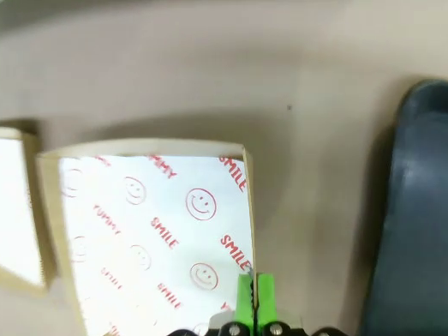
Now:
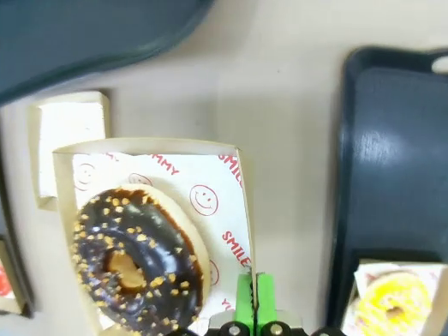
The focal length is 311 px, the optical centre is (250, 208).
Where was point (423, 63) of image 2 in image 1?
out of view
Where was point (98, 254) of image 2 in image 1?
moved
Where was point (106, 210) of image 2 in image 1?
moved
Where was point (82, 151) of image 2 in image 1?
moved
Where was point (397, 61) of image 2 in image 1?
out of view
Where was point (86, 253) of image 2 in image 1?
moved
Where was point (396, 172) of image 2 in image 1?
[442, 261]
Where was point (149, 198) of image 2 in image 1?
moved
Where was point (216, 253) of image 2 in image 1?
moved
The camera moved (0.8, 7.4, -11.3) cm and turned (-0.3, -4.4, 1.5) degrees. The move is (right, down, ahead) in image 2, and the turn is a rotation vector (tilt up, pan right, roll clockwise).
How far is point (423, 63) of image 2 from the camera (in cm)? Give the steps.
Same point in image 1: out of view, so can't triangulate
Estimated depth ≈ 25.6 cm
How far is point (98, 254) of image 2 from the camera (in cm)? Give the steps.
Same point in image 1: it moved, so can't triangulate
Estimated depth ≈ 14.7 cm
